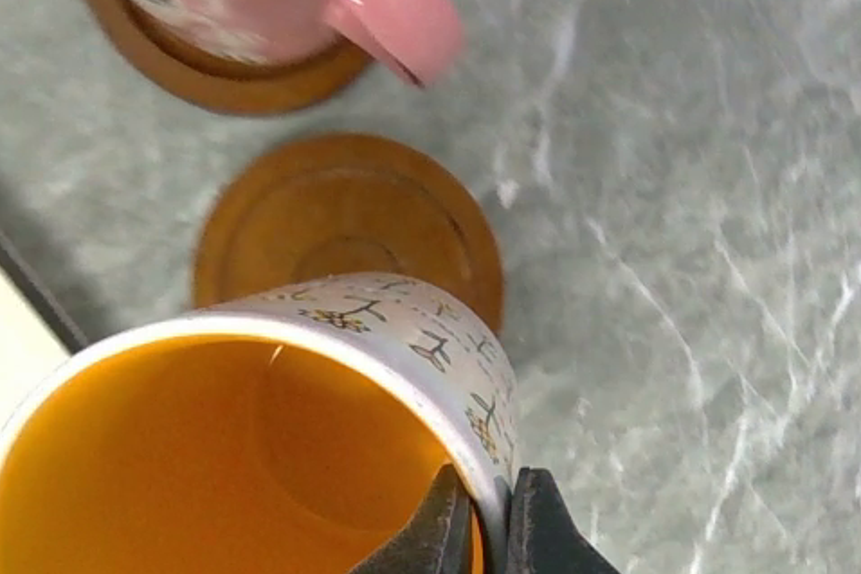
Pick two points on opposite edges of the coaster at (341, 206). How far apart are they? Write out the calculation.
True size ≈ 9.9 cm
Edge pixels: (210, 214), (494, 239)
Size in the image = sqrt((494 - 210)^2 + (239 - 214)^2) = 285 px
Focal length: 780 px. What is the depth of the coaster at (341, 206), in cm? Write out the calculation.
Depth = focal length * true size / size in the image = 780 * 9.9 / 285 = 27.1 cm
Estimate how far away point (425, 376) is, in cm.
13.0
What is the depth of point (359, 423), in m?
0.211
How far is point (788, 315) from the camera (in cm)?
30.6
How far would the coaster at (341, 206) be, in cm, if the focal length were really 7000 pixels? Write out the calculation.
Depth = focal length * true size / size in the image = 7000 * 9.9 / 285 = 243.2 cm
